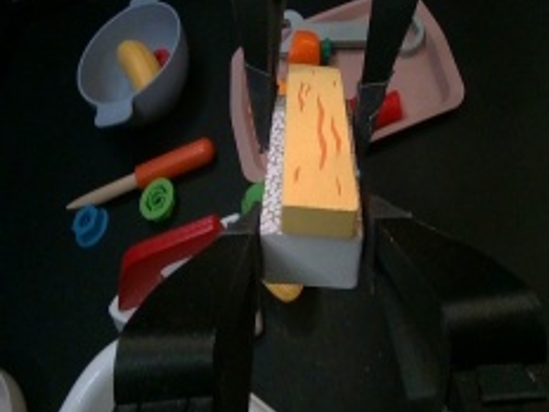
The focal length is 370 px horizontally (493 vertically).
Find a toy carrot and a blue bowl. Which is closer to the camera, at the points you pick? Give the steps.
Toy carrot: at (147, 174), depth: about 38.3 cm
Blue bowl: at (98, 69), depth: about 44.7 cm
Compare the depths: 38.3 < 44.7
Closer: toy carrot
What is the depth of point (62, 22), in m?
0.575
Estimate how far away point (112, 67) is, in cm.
46.2
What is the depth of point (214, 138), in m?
0.411
